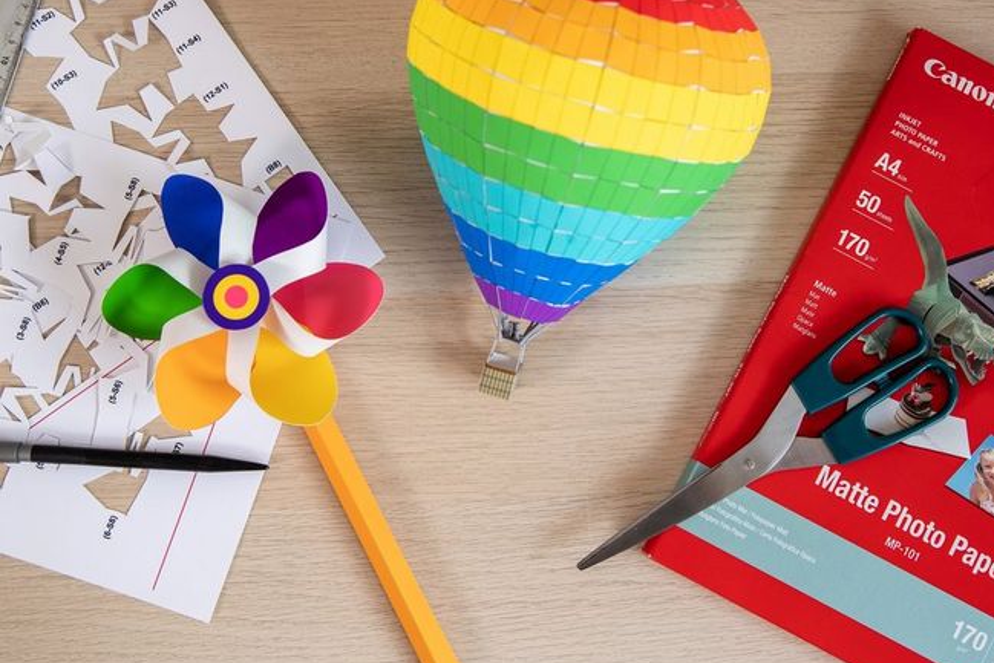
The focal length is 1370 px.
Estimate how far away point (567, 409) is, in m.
0.699
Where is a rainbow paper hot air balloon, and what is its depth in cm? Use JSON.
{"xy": [575, 111], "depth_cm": 55.7}
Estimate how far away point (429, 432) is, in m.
0.695
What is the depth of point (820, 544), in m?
0.686
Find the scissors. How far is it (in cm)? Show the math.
Location: (788, 427)
Endpoints: (579, 568), (935, 348)
Span in pixels = √((935 − 579)² + (568 − 348)²) = 418 px
Physical span ≈ 20.6 cm
Depth = focal length × physical span ÷ span in pixels = 1370 × 20.6 ÷ 418 = 67.5 cm
